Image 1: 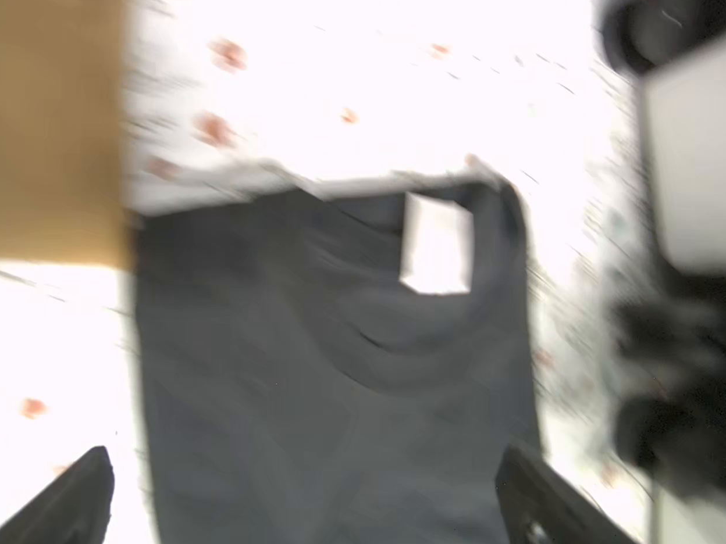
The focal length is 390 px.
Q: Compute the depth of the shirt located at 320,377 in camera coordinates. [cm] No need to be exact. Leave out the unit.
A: 19
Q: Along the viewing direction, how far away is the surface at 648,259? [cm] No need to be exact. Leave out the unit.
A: 38
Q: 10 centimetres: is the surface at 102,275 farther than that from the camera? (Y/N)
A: Y
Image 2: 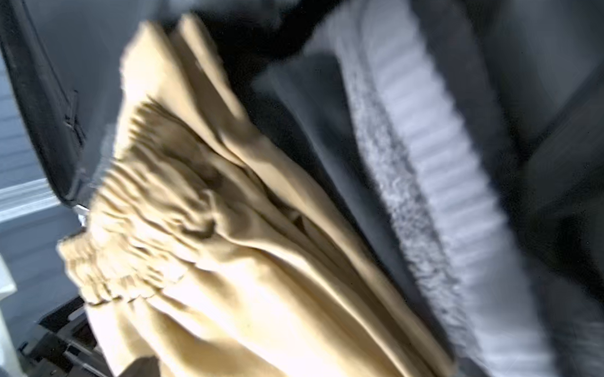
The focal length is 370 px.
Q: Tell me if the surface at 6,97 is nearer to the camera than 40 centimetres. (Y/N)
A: N
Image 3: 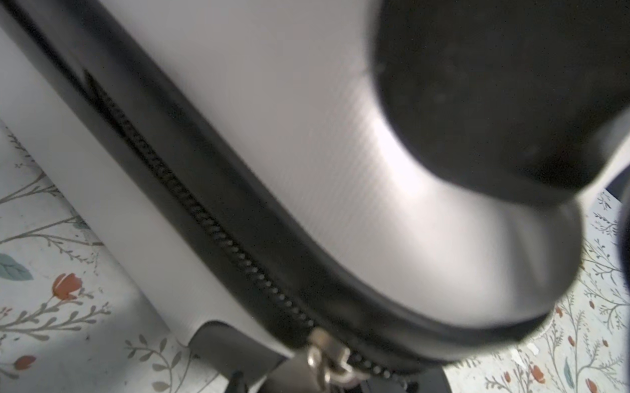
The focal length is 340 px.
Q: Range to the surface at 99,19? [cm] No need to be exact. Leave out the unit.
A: 6
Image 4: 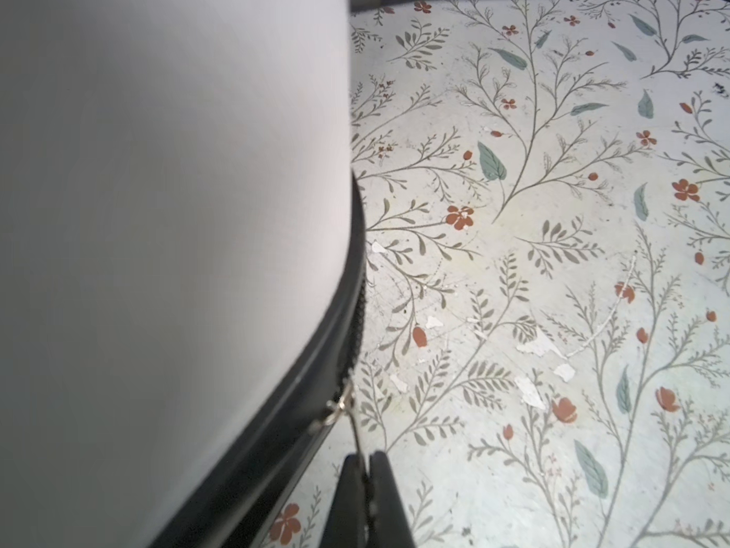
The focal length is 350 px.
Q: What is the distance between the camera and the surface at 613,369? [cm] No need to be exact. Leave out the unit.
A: 19
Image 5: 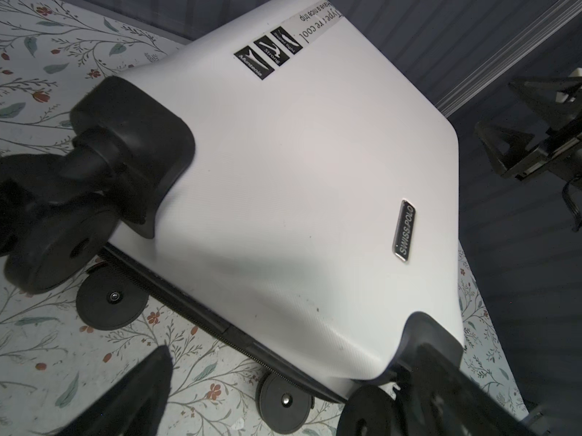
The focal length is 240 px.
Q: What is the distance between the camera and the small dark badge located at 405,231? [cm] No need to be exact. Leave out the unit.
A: 20
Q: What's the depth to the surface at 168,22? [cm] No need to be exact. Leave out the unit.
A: 46
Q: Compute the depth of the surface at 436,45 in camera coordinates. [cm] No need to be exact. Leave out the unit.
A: 57
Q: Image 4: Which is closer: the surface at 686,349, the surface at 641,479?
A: surface at 641,479
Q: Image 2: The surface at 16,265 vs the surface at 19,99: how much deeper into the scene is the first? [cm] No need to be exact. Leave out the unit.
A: 47
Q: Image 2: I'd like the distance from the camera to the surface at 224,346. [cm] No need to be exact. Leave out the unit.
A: 16
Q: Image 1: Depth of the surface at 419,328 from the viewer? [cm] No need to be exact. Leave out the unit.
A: 22
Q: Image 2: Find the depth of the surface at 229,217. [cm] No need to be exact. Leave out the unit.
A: 13
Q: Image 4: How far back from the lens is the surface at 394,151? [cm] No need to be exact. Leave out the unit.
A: 24
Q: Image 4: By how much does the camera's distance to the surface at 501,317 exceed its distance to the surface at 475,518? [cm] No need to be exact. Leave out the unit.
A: 4
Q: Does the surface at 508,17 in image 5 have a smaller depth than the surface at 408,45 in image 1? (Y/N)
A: N
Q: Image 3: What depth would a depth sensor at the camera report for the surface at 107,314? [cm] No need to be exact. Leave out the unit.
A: 14
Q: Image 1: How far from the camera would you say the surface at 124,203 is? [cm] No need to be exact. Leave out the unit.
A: 15
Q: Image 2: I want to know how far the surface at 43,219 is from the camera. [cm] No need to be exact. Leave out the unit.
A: 85
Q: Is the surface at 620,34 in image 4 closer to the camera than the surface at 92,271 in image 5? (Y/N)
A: N
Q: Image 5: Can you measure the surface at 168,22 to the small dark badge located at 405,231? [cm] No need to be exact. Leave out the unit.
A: 54
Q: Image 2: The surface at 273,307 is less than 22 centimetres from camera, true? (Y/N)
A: Y
